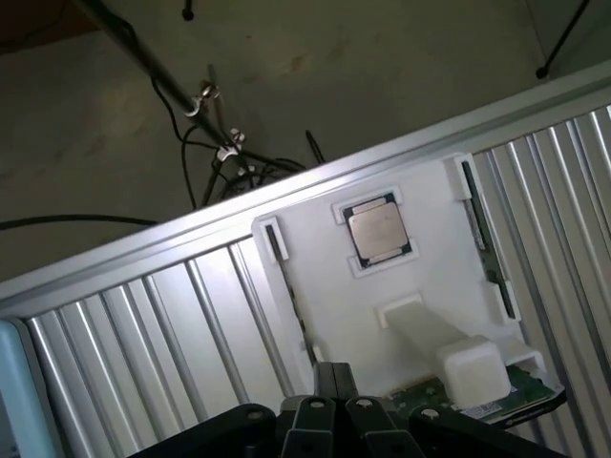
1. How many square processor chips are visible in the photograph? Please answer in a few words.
One processor chip.
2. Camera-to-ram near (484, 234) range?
0.305m
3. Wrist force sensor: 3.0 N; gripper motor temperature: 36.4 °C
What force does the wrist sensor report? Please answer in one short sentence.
The wrist sensor reports a force of 3.0 N.
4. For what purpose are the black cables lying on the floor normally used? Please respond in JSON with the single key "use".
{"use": "carrying electrical power or signals"}
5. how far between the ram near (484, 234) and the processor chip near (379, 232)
0.086m
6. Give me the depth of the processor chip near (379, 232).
0.307m
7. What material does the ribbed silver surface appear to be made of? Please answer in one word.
Metal
